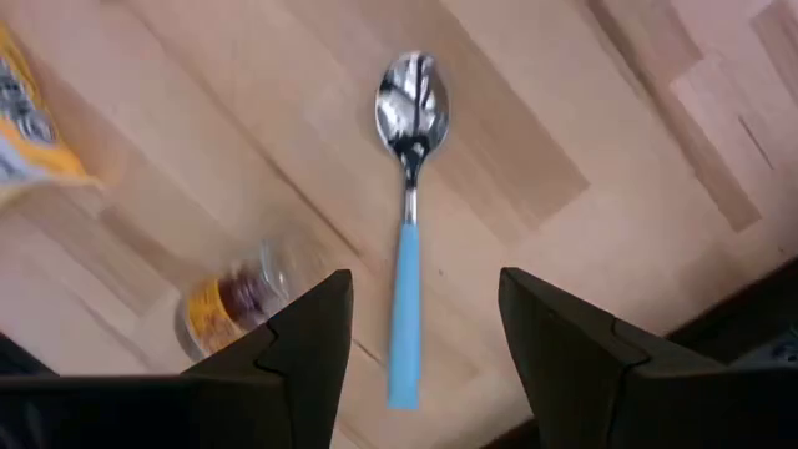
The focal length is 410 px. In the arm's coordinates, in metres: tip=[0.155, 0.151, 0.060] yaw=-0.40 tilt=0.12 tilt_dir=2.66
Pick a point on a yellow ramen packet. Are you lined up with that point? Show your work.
Yellow ramen packet: pixel (38, 157)
Going straight down, the gripper lands at: (441, 206)
Error right in the image ≈ -0.164 m
Error up in the image ≈ 0.022 m
Image right, in the arm's axes = (cos(yaw), sin(yaw)) = (cos(-0.40), sin(-0.40)) = (0.921, -0.389)
Image up, in the arm's axes = (-sin(yaw), cos(yaw)) = (0.389, 0.921)
Move = error right · image right + error up · image up = -0.164 · (0.921, -0.389) + 0.022 · (0.389, 0.921) = (-0.142, 0.084) m
Goal = tip + move = (0.155, 0.151) + (-0.142, 0.084) = (0.013, 0.235) m
Distance to move = √((-0.142)² + 0.084²) = 0.165 m
Lined up (within 0.02 m)? 0.165 ≥ 0.02, so no
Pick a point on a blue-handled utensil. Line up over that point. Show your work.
Blue-handled utensil: pixel (412, 110)
Going straight down, the gripper lands at: (441, 206)
Error right in the image ≈ -0.013 m
Error up in the image ≈ 0.041 m
Image right, in the arm's axes = (cos(yaw), sin(yaw)) = (cos(-0.40), sin(-0.40)) = (0.921, -0.389)
Image up, in the arm's axes = (-sin(yaw), cos(yaw)) = (0.389, 0.921)
Move = error right · image right + error up · image up = -0.013 · (0.921, -0.389) + 0.041 · (0.389, 0.921) = (0.004, 0.043) m
Goal = tip + move = (0.155, 0.151) + (0.004, 0.043) = (0.159, 0.194) m
Distance to move = √(0.004² + 0.043²) = 0.043 m
Lined up before moving (within 0.02 m)? 0.043 ≥ 0.02, so no
